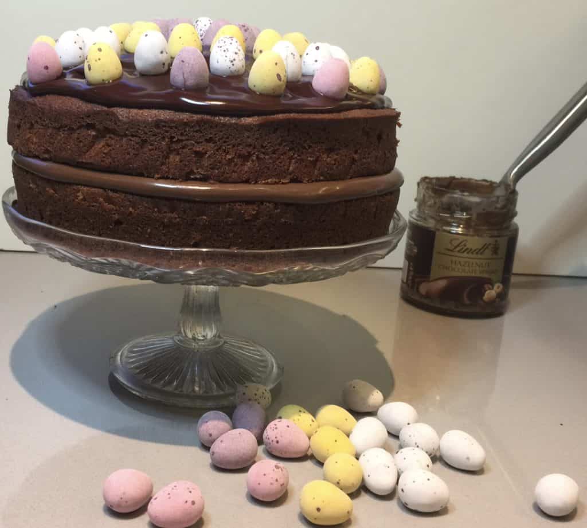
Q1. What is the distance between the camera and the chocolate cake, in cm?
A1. 52.5

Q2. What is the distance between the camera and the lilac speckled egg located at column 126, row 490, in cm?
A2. 49.5

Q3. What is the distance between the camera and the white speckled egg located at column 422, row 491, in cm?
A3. 51.1

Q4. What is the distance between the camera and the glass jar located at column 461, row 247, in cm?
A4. 74.4

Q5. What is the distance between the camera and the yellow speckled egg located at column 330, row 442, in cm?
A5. 54.3

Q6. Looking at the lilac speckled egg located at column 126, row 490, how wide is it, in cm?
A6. 1.9

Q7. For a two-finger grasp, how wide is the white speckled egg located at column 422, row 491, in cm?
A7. 1.8

